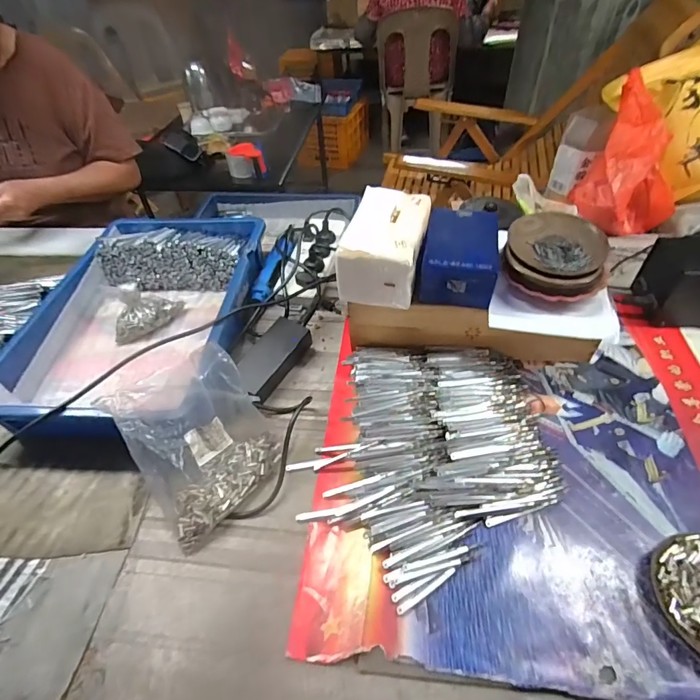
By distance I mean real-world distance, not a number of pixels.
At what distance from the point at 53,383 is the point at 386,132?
84.63 inches

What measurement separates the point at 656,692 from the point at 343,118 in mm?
2421

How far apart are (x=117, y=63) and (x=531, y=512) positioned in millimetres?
2791

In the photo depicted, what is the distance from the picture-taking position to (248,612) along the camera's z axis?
0.404m

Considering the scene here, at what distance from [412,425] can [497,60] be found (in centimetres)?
199.6

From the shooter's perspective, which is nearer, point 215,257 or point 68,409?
point 68,409

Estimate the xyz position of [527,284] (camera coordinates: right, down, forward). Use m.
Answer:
(0.221, -0.082, 0.525)

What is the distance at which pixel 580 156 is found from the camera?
84.6 cm

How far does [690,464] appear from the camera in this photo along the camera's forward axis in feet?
1.583

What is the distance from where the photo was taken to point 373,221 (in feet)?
1.706

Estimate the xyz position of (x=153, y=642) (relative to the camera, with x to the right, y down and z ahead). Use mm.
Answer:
(-181, 270, 389)

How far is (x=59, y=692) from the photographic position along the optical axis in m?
0.364

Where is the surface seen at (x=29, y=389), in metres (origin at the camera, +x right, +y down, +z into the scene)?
(-0.432, 0.053, 0.567)

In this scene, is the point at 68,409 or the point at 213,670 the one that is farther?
the point at 68,409

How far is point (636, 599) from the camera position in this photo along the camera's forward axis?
394mm

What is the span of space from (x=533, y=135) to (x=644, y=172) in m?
0.947

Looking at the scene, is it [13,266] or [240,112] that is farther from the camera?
[240,112]

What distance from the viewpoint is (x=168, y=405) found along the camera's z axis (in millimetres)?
463

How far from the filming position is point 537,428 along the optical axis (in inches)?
20.11

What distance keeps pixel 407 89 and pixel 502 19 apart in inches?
34.38

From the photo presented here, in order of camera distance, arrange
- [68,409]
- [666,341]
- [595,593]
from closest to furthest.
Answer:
[595,593] < [68,409] < [666,341]

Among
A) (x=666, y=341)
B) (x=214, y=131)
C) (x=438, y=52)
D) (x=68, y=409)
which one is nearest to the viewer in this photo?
(x=68, y=409)

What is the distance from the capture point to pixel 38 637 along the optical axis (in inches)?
15.48
